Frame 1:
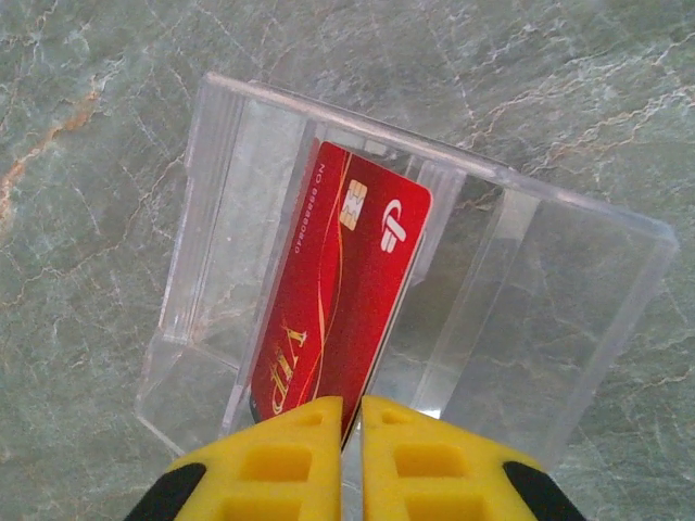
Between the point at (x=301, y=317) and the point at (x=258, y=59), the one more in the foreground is the point at (x=301, y=317).
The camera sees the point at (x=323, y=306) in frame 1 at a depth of 104 millimeters.
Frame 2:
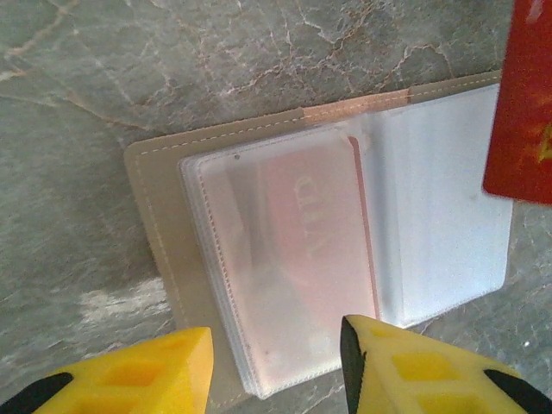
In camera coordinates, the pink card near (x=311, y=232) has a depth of 129 millimeters.
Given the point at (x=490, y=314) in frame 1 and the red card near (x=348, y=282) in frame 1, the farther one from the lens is the point at (x=490, y=314) in frame 1.
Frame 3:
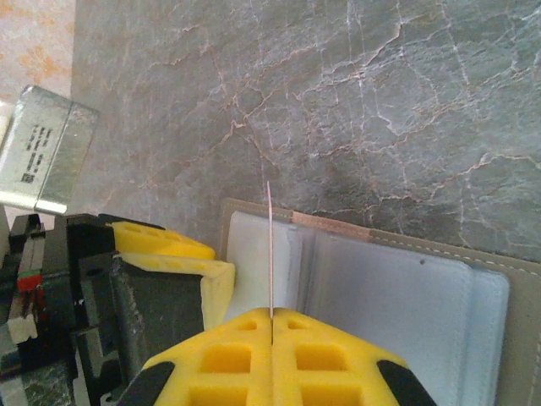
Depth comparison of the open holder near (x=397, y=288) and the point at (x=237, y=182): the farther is the point at (x=237, y=182).
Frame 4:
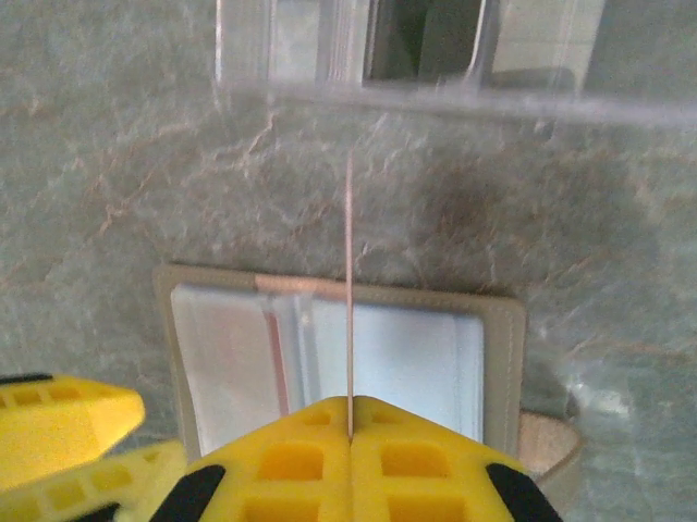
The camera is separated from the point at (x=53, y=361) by 265 millimeters.
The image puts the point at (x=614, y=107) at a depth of 111 millimeters.
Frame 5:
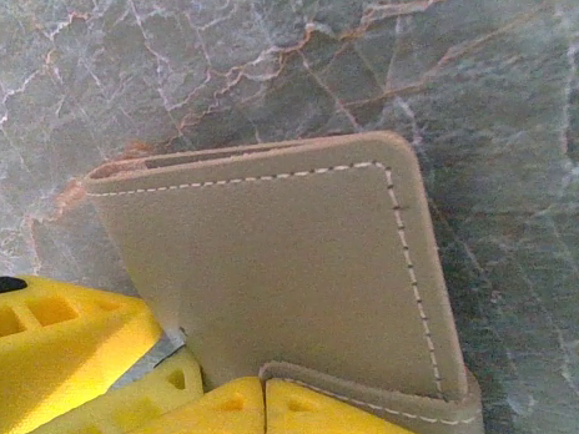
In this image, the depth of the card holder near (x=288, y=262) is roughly 84 millimeters.
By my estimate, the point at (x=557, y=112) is 65 millimeters from the camera.
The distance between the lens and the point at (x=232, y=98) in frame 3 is 199 millimeters.
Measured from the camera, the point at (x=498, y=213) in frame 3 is 100 millimeters away.
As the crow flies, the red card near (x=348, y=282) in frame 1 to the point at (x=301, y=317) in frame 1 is 22 millimeters.
